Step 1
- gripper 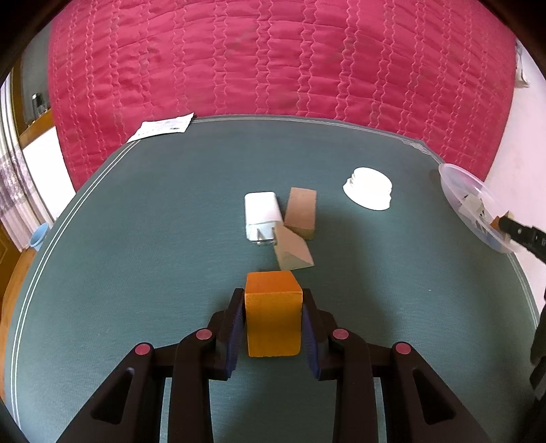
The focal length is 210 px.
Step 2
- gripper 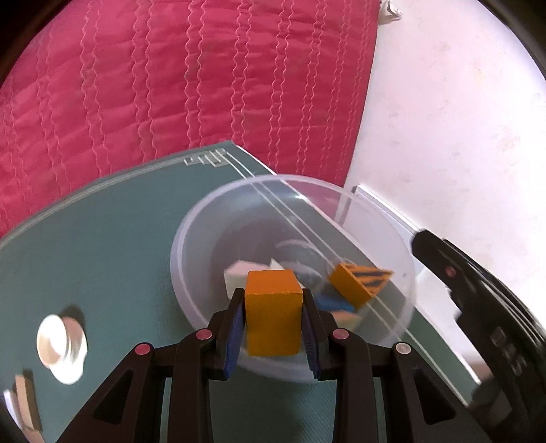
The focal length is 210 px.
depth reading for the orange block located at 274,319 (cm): 10.3
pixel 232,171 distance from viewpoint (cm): 31.7
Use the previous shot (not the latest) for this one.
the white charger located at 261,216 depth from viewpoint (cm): 17.2
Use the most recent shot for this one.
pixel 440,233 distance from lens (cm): 56.2
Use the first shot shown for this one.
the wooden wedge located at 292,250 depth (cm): 15.3
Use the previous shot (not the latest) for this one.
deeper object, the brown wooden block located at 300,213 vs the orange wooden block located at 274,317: brown wooden block
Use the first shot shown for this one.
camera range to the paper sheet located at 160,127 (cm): 37.6
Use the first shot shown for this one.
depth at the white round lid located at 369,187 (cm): 21.5
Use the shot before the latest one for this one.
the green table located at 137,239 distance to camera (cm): 17.5
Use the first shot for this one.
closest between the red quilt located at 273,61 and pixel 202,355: pixel 202,355
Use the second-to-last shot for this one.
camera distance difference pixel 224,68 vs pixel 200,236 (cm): 17.4
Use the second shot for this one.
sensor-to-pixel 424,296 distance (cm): 67.6
